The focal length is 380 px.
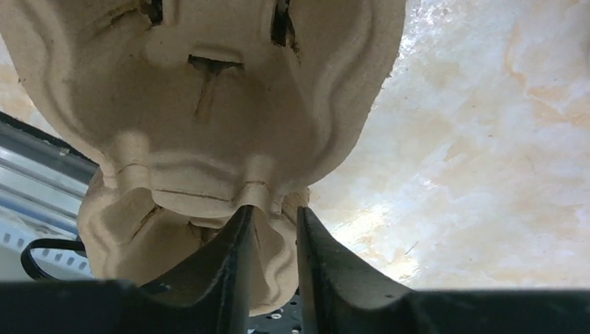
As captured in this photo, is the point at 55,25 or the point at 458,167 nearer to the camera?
the point at 55,25

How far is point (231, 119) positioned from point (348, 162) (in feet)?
0.34

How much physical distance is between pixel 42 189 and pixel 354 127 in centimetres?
25.1

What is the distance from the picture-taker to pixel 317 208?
26.7cm

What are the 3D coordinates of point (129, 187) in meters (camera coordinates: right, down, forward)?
(-0.062, 0.008, 0.139)

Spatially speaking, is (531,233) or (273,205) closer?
(273,205)

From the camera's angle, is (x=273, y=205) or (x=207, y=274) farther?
(x=273, y=205)

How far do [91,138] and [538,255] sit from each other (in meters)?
0.31

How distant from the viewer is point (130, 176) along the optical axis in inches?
5.36

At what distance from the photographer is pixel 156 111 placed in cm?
14.2

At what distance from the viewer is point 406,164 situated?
0.23 metres

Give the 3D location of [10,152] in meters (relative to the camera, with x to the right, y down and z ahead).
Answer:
(-0.190, -0.010, 0.242)

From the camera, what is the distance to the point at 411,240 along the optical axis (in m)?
0.29

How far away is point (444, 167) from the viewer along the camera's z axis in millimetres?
235

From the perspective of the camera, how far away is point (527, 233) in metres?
0.28

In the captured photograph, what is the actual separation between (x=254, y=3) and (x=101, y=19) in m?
0.06

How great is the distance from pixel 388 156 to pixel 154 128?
0.467ft

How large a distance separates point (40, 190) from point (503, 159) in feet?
1.02

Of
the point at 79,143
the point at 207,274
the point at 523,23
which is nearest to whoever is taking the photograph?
the point at 207,274

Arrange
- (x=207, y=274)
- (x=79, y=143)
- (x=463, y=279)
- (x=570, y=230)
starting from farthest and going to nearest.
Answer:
(x=463, y=279) > (x=570, y=230) > (x=79, y=143) > (x=207, y=274)

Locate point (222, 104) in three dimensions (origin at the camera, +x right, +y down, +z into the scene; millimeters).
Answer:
(-29, -25, 151)

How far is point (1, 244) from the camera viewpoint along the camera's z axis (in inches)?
12.49

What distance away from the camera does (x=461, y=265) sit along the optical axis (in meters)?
0.31
